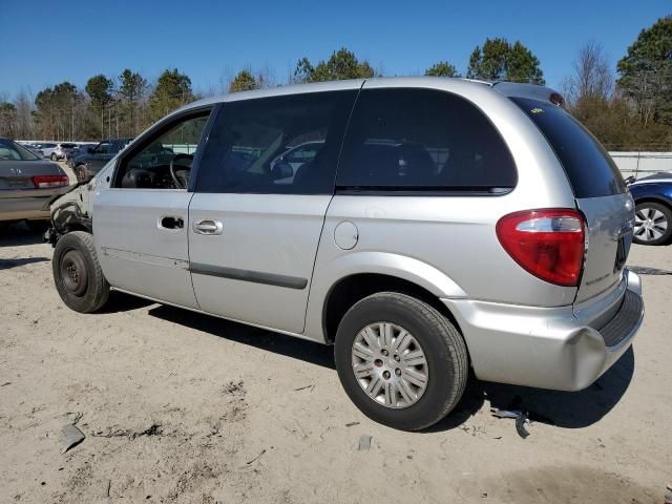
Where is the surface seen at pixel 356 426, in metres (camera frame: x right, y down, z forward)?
(0.12, 0.99, 3.07)

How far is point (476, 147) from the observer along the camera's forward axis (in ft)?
8.82

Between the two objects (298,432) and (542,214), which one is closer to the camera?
(542,214)

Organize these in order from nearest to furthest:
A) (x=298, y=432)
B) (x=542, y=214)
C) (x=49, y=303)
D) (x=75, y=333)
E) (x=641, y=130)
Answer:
(x=542, y=214) → (x=298, y=432) → (x=75, y=333) → (x=49, y=303) → (x=641, y=130)

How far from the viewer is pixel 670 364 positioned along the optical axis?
393 centimetres

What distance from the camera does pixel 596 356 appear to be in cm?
257

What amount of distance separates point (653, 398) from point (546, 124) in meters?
1.94

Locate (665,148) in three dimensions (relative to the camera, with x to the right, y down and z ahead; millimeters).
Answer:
(15572, -4893, 25594)

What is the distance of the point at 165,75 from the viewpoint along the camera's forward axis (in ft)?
176

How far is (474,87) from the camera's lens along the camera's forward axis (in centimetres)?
281

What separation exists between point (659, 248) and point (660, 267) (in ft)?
5.55

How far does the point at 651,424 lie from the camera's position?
311cm

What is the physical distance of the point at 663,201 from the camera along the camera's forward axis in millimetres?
8547

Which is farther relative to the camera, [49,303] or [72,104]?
[72,104]

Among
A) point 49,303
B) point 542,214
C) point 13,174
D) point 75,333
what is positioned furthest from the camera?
point 13,174

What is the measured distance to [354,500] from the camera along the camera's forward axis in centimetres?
246

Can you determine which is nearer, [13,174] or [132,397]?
[132,397]

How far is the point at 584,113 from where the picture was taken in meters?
29.0

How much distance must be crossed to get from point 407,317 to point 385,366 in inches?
13.4

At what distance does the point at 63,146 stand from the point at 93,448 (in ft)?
135

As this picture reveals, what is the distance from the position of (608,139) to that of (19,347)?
95.4 feet

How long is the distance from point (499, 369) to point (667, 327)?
295 centimetres

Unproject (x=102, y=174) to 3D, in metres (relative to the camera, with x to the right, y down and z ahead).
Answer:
(-1.98, -0.66, 4.59)
